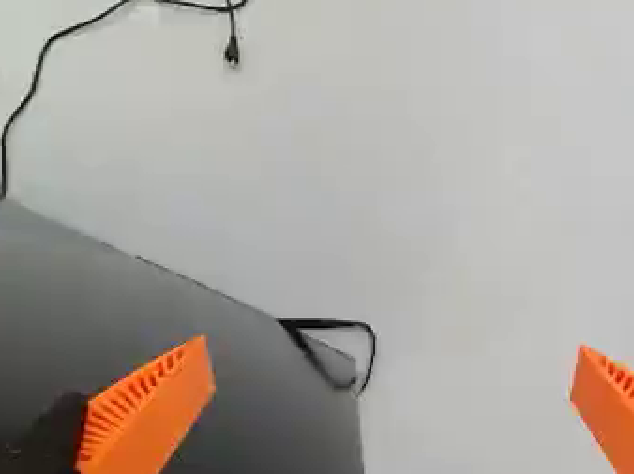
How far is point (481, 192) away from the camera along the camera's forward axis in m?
0.922

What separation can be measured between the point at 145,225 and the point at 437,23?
2.467 ft

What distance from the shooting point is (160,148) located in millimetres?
986

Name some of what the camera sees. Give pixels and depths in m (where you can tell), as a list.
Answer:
- floor (513, 126): 0.937 m
- black cord (128, 0)

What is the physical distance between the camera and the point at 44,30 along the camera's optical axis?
103.5cm

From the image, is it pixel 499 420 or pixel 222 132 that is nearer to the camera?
pixel 499 420

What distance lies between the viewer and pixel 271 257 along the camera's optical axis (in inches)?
36.83

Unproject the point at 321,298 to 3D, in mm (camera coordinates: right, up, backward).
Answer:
(15, -128, -916)

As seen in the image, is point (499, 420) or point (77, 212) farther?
point (77, 212)

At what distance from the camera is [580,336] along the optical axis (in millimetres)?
858

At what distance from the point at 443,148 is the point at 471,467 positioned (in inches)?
26.07

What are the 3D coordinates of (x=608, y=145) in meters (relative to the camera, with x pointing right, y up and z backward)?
(0.650, 0.207, -0.912)

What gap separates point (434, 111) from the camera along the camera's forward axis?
3.137 feet

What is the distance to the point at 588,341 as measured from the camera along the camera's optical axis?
85.5cm

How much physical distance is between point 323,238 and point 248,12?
1.684 feet

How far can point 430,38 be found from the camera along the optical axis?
980mm

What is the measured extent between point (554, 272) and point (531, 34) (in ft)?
1.776
